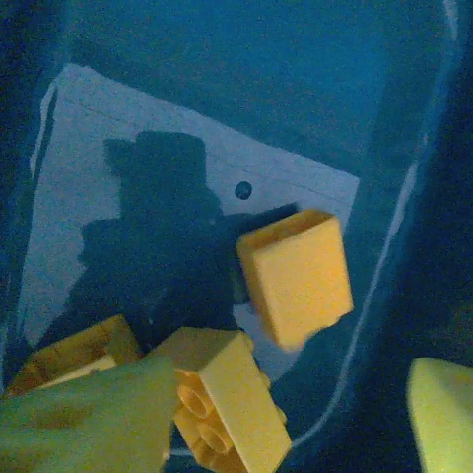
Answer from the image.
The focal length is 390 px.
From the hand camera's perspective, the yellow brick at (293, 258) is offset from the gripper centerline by 1.0 cm up.
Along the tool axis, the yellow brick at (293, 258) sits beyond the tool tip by 3.9 cm.
